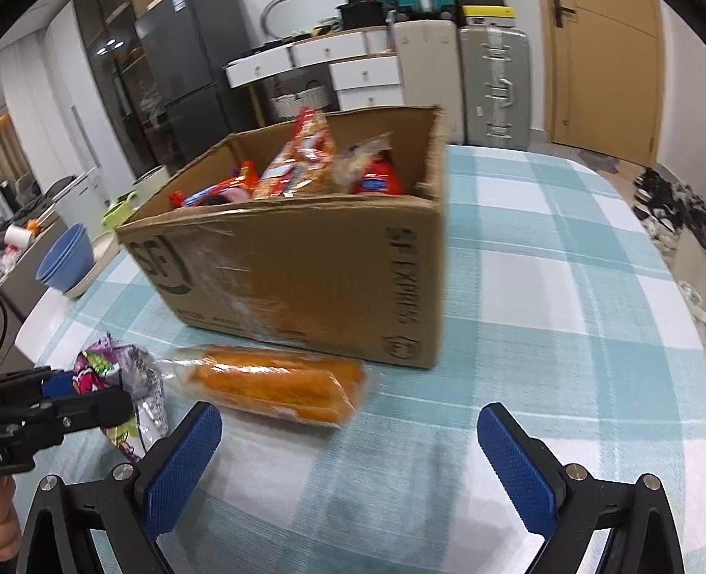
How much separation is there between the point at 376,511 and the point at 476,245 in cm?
20.3

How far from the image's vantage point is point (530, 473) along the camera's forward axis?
6.3 cm

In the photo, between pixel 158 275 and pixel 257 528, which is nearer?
pixel 257 528

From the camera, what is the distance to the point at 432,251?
0.107m

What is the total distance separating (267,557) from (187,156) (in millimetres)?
2407

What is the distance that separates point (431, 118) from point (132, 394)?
256 mm

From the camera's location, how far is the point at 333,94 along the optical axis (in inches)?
63.58

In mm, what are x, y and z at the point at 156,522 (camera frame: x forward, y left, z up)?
(49, 50, -57)

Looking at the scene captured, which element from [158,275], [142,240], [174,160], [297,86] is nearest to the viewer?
[142,240]

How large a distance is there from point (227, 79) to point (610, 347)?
212.5 centimetres

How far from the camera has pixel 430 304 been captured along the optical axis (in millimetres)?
126

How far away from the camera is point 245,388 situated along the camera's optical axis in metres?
0.138

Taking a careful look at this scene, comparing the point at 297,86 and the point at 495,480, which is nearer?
the point at 495,480

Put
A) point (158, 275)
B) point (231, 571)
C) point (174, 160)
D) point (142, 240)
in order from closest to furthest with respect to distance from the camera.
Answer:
point (231, 571) → point (142, 240) → point (158, 275) → point (174, 160)

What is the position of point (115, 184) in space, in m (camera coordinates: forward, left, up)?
(2.282, 2.290, 1.078)

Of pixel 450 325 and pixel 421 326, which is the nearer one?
pixel 421 326

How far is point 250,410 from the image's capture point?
141mm

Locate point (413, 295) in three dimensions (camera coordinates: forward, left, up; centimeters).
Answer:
(12.5, -2.4, -0.3)

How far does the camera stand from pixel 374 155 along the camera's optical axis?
7.52 inches

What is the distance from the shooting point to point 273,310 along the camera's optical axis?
0.533ft

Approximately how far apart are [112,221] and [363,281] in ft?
2.656

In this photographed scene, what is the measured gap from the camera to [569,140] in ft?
5.033
